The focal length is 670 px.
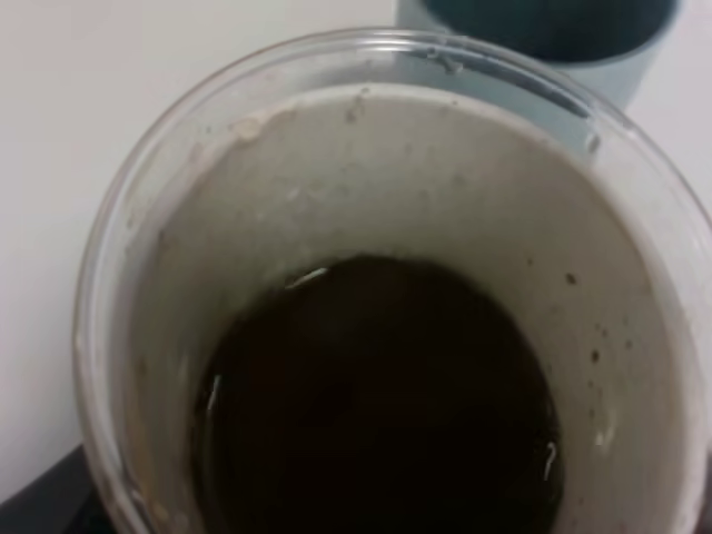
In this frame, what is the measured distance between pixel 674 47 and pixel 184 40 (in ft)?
0.696

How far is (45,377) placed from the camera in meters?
0.200

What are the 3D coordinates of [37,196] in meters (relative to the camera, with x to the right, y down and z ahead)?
(-0.111, -0.026, 0.238)

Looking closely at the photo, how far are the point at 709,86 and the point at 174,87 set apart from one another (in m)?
0.220

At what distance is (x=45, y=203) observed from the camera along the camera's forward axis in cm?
23.7

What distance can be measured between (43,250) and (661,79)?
0.818 ft

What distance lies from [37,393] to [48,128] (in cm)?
11.0

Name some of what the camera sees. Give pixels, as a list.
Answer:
- dark brown liquid (378,413)

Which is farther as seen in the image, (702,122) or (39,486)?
(702,122)

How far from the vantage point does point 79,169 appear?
24.5 centimetres

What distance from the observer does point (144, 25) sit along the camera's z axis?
0.293 m

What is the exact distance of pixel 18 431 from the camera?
19.1cm

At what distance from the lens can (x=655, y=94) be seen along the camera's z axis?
0.276 meters

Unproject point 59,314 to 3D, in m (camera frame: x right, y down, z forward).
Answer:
(-0.092, 0.013, 0.212)

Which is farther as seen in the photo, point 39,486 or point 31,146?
point 31,146

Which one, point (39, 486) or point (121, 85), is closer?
point (39, 486)

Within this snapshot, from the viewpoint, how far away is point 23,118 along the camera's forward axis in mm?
258

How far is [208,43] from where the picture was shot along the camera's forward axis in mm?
287
